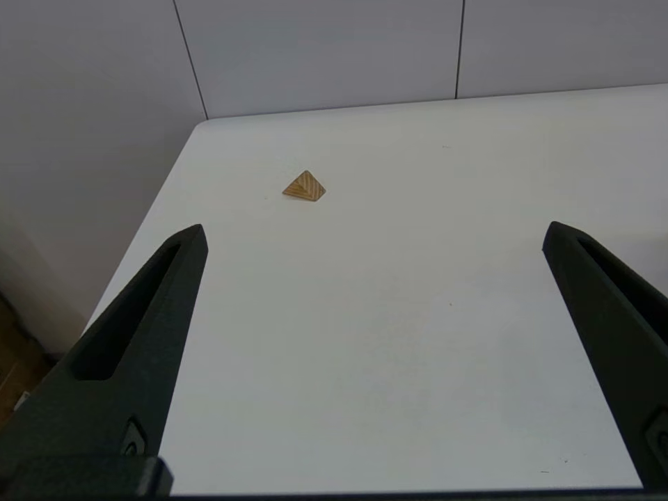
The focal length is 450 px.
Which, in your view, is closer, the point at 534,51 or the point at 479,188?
the point at 479,188

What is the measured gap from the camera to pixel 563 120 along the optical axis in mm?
628

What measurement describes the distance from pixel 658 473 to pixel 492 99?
71.2 cm

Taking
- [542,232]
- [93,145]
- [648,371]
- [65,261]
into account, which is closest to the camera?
[648,371]

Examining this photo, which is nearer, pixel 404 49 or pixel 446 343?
pixel 446 343

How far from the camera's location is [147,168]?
2.634ft

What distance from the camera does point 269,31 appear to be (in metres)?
0.656

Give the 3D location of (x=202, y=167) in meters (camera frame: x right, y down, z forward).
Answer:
(-0.177, -0.112, 0.613)

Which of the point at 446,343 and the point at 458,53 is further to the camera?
the point at 458,53

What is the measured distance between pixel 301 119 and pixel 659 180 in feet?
1.591

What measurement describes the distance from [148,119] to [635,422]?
2.604ft

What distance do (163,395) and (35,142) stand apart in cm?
85.6

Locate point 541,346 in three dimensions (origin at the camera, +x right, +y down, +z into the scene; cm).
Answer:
(16.2, 7.5, 34.3)

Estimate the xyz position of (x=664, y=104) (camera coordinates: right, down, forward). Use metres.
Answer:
(0.487, -0.216, 0.641)

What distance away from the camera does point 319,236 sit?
0.472 m

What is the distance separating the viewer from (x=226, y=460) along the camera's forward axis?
29.7 centimetres

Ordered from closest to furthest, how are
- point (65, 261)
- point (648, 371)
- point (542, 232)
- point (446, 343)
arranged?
point (648, 371) → point (446, 343) → point (542, 232) → point (65, 261)

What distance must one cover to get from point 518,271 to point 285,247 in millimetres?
227

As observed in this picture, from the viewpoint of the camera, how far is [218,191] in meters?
0.560

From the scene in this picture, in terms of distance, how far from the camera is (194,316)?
0.397m

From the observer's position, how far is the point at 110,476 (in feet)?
0.184

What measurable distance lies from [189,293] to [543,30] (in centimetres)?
72.1

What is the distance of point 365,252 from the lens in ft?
1.463
